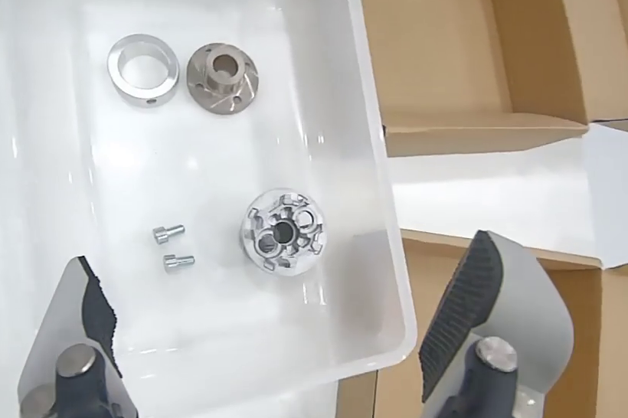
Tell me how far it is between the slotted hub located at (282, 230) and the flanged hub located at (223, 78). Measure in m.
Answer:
That's roughly 0.126 m.
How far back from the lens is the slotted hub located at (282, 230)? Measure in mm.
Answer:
The depth is 249 mm.
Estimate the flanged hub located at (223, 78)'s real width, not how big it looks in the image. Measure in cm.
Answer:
Something like 5.7 cm.
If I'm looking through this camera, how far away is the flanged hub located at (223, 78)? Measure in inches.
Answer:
Approximately 10.9 in.
